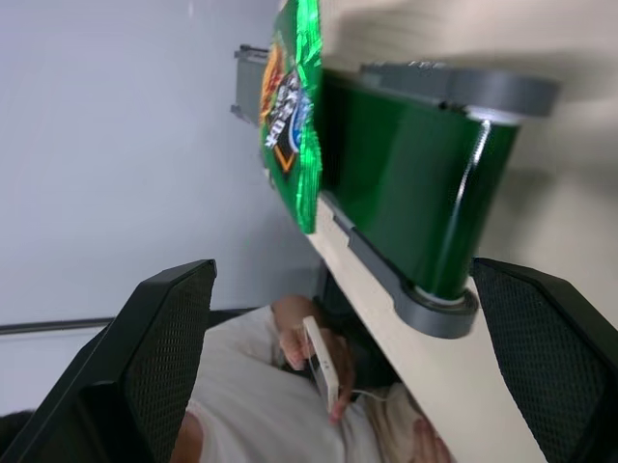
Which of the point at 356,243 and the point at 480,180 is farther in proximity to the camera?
the point at 356,243

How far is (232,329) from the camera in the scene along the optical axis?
803mm

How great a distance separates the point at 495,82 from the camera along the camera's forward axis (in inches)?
5.10

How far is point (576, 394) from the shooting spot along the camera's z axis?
6.3 cm

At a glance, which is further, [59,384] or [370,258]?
[370,258]

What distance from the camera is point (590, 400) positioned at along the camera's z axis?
0.061 m

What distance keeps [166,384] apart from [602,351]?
74mm

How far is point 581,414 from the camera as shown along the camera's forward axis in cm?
6.3

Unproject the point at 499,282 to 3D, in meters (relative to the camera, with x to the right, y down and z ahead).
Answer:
(0.045, 0.011, 0.089)

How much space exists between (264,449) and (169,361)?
58.7cm

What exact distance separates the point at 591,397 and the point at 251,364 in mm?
721

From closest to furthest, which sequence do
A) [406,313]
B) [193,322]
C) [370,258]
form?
[193,322], [406,313], [370,258]

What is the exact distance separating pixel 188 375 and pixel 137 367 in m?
0.021

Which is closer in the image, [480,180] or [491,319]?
[491,319]

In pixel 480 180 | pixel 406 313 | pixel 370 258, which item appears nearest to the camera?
pixel 480 180

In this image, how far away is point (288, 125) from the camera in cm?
24.5

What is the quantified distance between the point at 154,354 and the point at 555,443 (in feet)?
0.242

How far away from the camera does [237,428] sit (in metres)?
0.586

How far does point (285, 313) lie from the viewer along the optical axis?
78.7cm

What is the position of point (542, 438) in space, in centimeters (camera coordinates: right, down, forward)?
(4.5, 3.9, 7.2)

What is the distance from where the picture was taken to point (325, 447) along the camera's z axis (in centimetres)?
61.2

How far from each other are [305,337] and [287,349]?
1.61 inches

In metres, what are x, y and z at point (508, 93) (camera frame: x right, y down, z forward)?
(0.068, -0.048, 0.129)
